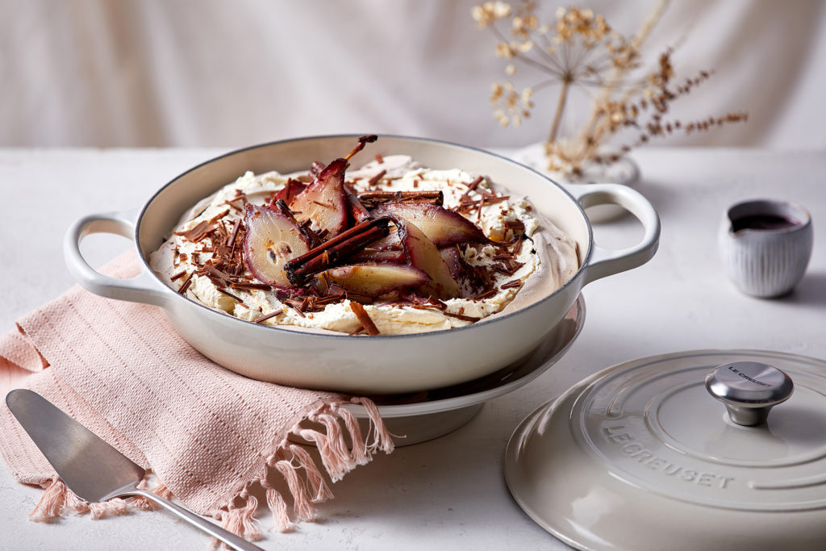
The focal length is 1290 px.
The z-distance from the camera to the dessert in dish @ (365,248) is 0.767 metres.
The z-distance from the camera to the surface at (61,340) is 0.806 metres.
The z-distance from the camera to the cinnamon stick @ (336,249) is 0.756 metres.
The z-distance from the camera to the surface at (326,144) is 0.940 metres.
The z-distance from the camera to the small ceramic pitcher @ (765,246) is 0.936 metres.
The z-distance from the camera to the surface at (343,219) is 0.791 metres.
